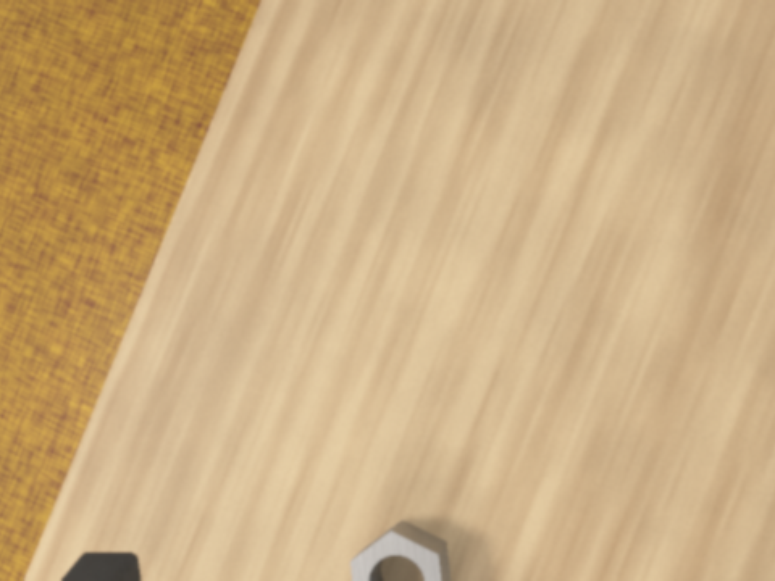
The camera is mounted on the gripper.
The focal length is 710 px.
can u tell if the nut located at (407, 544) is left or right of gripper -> Left
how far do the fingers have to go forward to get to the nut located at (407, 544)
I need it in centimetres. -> 9.1 cm
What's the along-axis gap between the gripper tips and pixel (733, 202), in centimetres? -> 12.3 cm
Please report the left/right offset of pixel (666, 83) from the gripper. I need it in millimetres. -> Right by 59 mm
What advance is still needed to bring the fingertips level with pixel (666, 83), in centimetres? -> 13.7 cm
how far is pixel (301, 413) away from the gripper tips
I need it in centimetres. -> 13.5 cm
